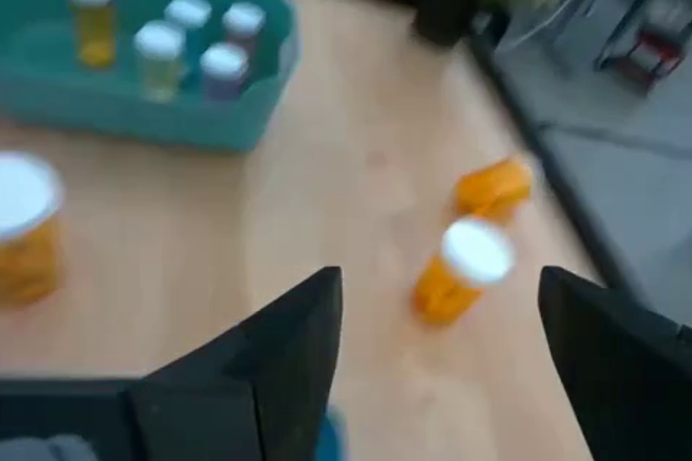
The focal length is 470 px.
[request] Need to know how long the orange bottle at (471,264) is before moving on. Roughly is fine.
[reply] 0.08 metres
